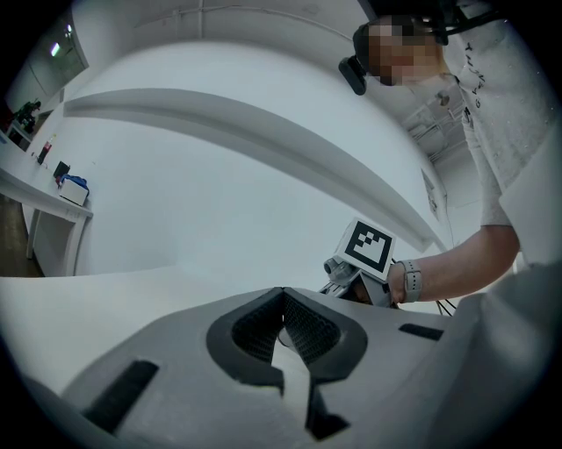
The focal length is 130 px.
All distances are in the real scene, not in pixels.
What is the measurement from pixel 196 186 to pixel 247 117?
1.371 ft

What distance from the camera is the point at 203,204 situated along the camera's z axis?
1.586ft

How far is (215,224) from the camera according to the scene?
18.96 inches

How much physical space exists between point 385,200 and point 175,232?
3.897ft

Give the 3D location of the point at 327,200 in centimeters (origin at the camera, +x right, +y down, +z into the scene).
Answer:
(24.0, -12.0, 66.6)

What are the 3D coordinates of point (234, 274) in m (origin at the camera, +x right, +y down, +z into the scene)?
(-0.173, 0.190, 0.461)

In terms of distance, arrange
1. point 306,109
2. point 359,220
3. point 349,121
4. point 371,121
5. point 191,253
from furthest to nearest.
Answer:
1. point 371,121
2. point 349,121
3. point 306,109
4. point 191,253
5. point 359,220

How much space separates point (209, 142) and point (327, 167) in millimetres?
651

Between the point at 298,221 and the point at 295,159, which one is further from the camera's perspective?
the point at 295,159

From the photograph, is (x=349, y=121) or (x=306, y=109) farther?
(x=349, y=121)

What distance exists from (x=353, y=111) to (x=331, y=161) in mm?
573

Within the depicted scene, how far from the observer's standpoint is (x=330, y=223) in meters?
0.640

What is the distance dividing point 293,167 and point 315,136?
0.610ft

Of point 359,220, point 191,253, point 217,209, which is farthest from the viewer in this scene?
point 217,209

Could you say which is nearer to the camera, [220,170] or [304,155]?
[220,170]

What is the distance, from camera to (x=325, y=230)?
2.039ft

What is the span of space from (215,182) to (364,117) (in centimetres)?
118.7

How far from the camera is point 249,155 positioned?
594 millimetres

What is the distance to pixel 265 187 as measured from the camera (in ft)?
1.903

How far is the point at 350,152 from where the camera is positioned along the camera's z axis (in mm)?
576

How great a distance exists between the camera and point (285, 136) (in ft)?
1.974

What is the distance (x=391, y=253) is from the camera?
13.7 centimetres

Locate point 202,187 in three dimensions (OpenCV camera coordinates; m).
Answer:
(-0.329, -0.151, 0.497)
